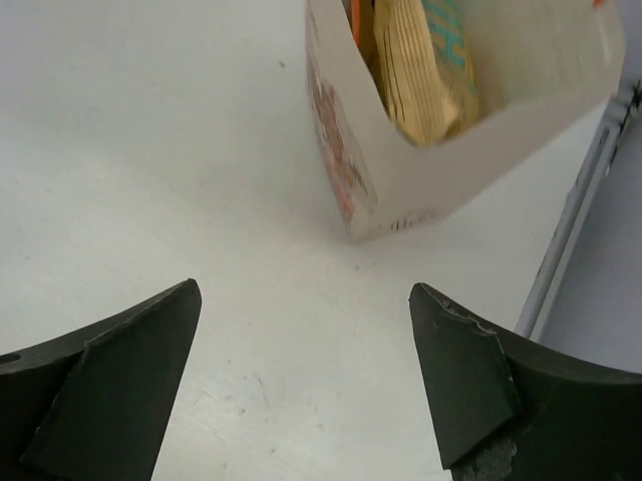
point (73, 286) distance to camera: 427 millimeters.
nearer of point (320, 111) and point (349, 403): Point (320, 111).
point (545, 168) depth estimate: 487 millimeters.
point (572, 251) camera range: 482 millimeters.
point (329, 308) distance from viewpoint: 438 millimeters.
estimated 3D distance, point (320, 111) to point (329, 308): 208 millimeters.
